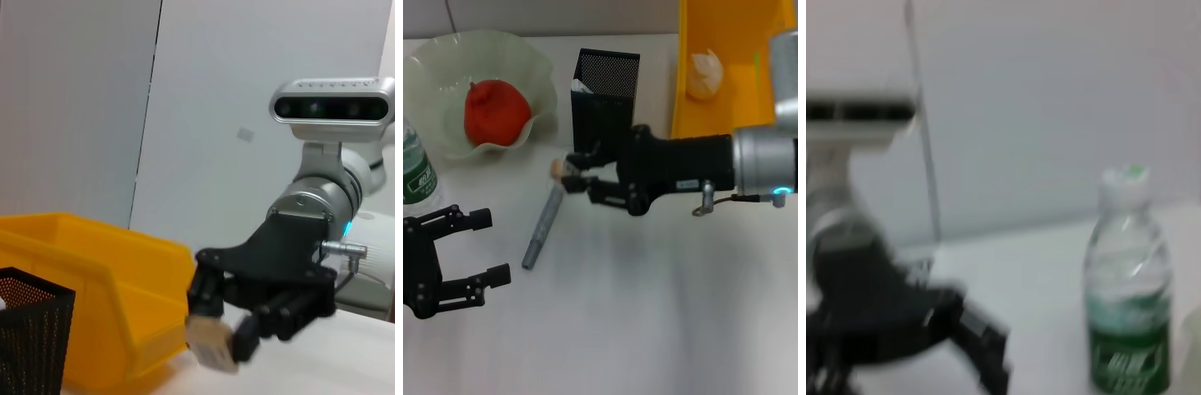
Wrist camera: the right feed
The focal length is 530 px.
**Pixel x=1032, y=105 and pixel x=1092, y=270: which is further from the camera?**
Pixel x=1032, y=105.

**What's the camera depth reading for pixel x=899, y=144?**
29.5 inches.

**When you look at this photo, can you tell me which of the two, the bottle @ x=1126, y=300 or pixel x=977, y=9, is positioned farther away from the camera that took it?**
Pixel x=977, y=9.

**Camera-to-pixel x=1115, y=195 range?**
13.7 inches.

**In this picture, how far from the camera is pixel x=1060, y=213?**
32.0 inches.

**is pixel x=979, y=59 further away than 20 inches from cam
Yes or no?**
Yes.

**Give an estimate of the distance between the bottle @ x=1126, y=300 and pixel x=1060, y=213.**
18.0 inches.

